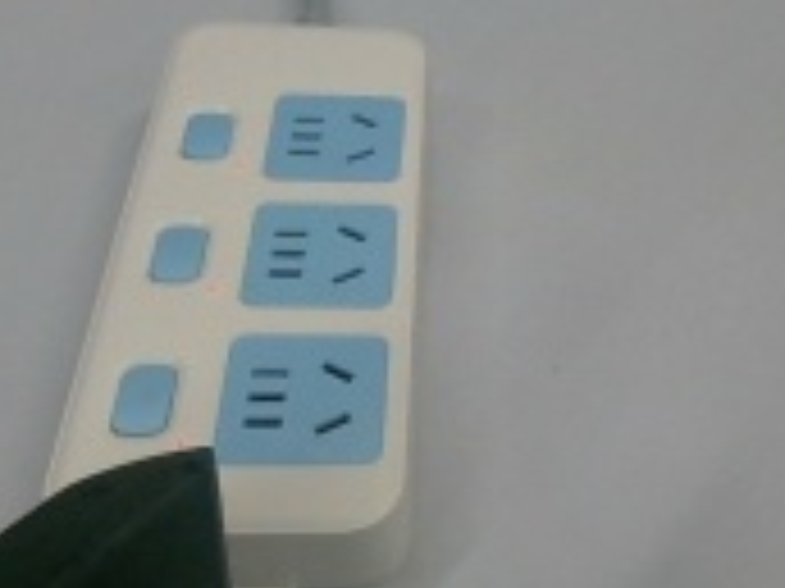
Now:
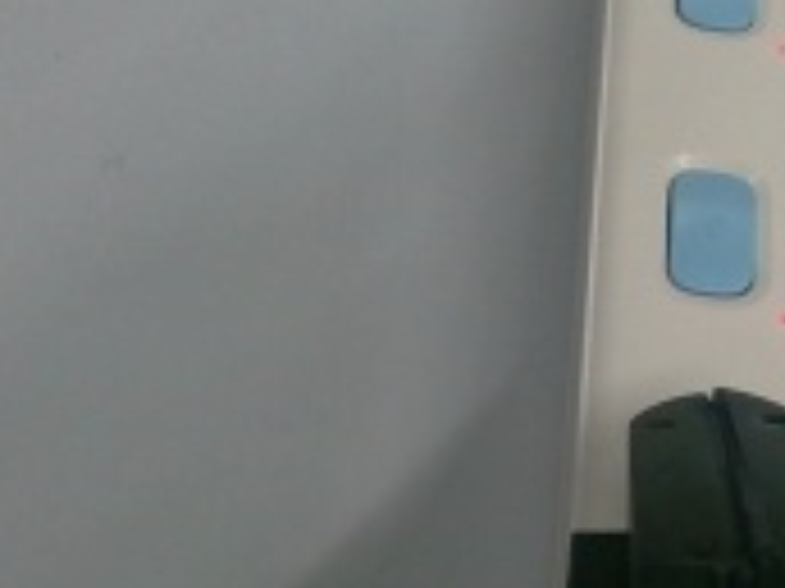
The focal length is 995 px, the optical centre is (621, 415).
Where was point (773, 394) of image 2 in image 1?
[197, 325]
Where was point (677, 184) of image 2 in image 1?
[163, 232]
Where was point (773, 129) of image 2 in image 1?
[224, 202]
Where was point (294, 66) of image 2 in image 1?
out of view
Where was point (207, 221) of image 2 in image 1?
out of view
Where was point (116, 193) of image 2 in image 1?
out of view
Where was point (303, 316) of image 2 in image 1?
out of view
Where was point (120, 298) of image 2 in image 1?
out of view
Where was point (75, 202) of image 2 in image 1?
out of view
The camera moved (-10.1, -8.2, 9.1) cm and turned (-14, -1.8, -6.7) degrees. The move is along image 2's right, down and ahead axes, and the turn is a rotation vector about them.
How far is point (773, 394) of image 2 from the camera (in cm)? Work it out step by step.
Match in image 1: (197, 325)
Lens distortion: small
Corrected for the turn = (197, 325) rotated by (14, 1.8, 6.7) degrees = (238, 22)
Parallax in x = 238 − 773 = -535 px
Pixels from centre = 238 − 621 = -383 px
Depth = (focal length × move right − pixels from centre × move ahead) / parallax = (995 × (-10.1) − (-383) × 9.1) / (-535) = (-10049.5 − (-3485.3)) / (-535) = -6564.2 / (-535) = 12.3 cm
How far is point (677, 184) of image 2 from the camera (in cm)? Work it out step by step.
Match in image 1: (163, 232)
Lens distortion: small
Corrected for the turn = (163, 232) rotated by (14, 1.8, 6.7) degrees = (204, -88)
Parallax in x = 204 − 677 = -473 px
Pixels from centre = 204 − 621 = -417 px
Depth = (focal length × move right − pixels from centre × move ahead) / parallax = (995 × (-10.1) − (-417) × 9.1) / (-473) = (-10049.5 − (-3794.7)) / (-473) = -6254.8 / (-473) = 13.2 cm
